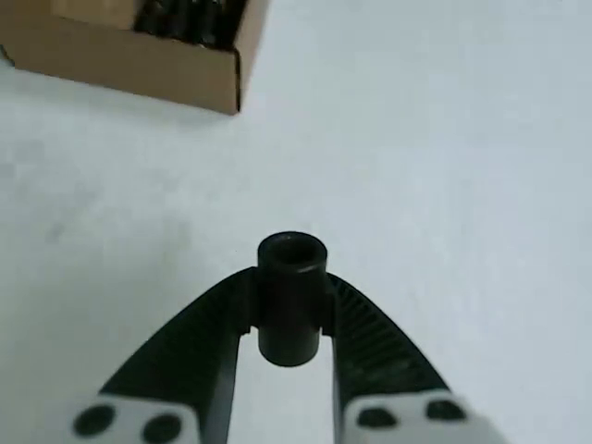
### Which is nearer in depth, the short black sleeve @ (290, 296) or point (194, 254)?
The short black sleeve @ (290, 296).

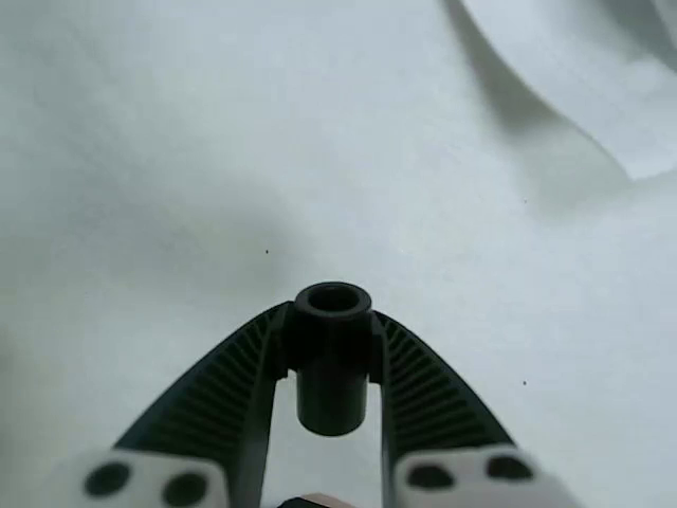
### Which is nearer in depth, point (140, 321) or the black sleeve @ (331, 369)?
The black sleeve @ (331, 369).

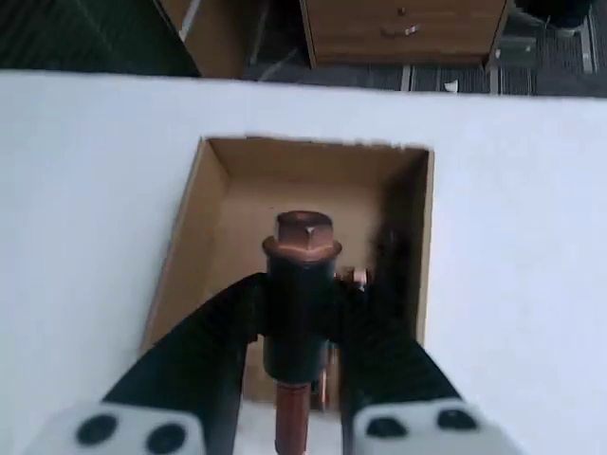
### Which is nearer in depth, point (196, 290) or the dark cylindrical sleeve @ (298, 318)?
The dark cylindrical sleeve @ (298, 318).

